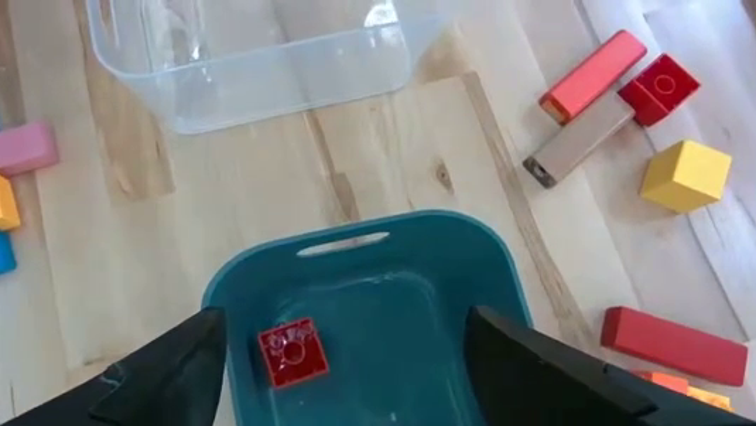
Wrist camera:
Question: the red block at <650, 338>, width
Measure in mm.
Answer: about 25mm

Question: Tell me the distance between the camera and the yellow cube at <686, 177>. Measure in mm.
Answer: about 272mm

Question: How far would I have to move to get from the yellow cube at <686, 177> to the teal tray at <387, 276> in a straight line? Measure in mm.
Answer: about 188mm

Question: Depth to the teal tray, please. Measure in mm.
Answer: about 283mm

